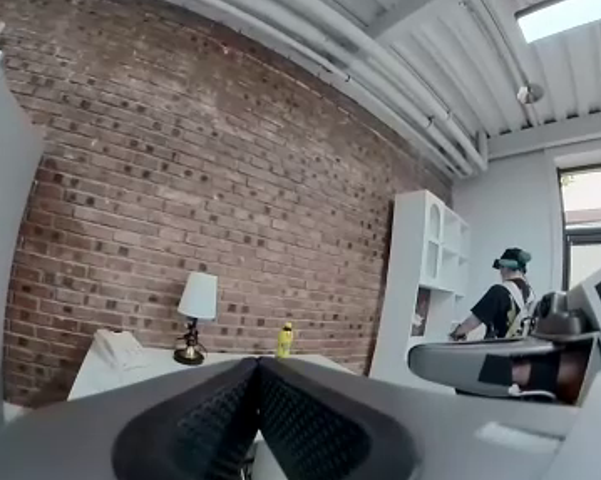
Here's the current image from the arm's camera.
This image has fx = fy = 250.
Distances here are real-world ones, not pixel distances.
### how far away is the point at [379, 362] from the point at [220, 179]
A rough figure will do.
That's roughly 1.6 m.

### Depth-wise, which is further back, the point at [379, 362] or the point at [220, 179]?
I'd go with the point at [379, 362].

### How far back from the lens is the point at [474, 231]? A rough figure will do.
2.5 m from the camera.

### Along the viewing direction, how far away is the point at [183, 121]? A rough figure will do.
Depth: 1.1 m.

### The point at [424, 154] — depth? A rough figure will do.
Depth: 2.5 m.

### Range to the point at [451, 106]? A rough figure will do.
2.2 m, roughly.

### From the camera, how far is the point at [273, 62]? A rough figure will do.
Maybe 1.4 m.

